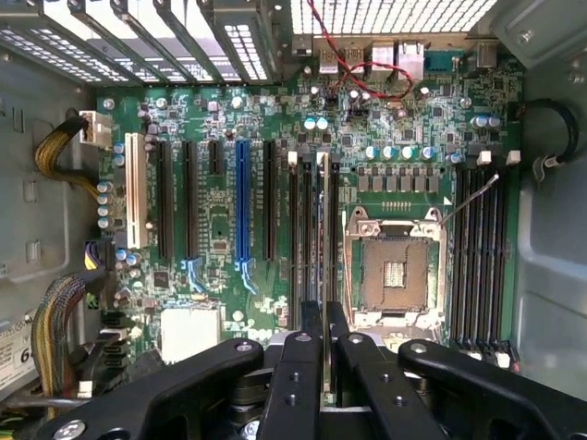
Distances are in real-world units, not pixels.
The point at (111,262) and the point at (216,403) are 22cm apart.
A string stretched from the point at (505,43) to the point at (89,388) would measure 35cm.
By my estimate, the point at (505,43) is 22cm from the camera.
